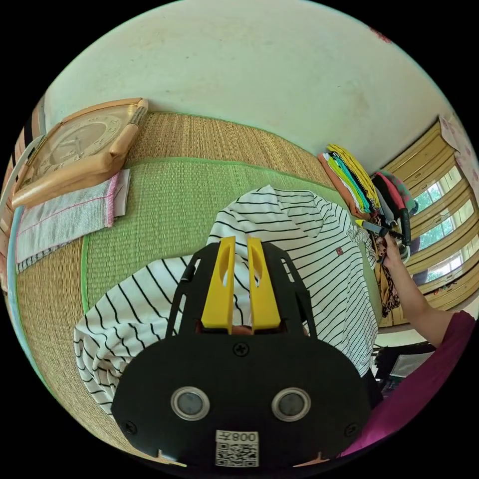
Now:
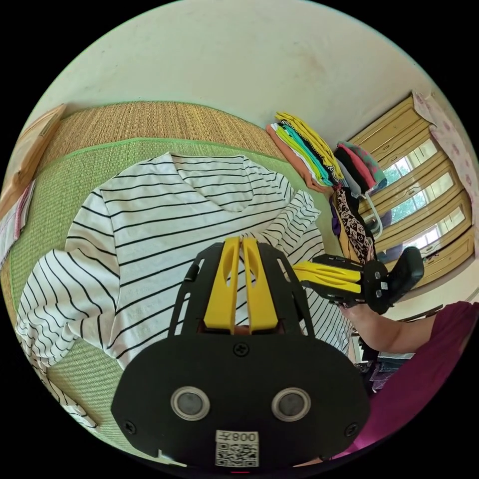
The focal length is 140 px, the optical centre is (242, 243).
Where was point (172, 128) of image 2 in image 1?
[259, 156]
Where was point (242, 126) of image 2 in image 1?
[302, 156]
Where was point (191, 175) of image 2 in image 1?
[285, 207]
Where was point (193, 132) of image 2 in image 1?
[274, 162]
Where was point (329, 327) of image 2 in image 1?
[361, 332]
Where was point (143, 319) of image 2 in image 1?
hidden
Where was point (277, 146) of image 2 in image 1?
[328, 175]
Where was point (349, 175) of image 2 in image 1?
[385, 203]
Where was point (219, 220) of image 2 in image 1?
[305, 242]
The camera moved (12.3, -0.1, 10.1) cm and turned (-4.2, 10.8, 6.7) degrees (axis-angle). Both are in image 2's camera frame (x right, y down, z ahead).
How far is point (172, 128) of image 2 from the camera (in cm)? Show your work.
In image 1: (259, 156)
Lens distortion: too large to triangulate
Estimated depth ≈ 25.0 cm
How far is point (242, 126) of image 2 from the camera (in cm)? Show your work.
In image 1: (302, 156)
Lens distortion: too large to triangulate
Estimated depth ≈ 43.8 cm
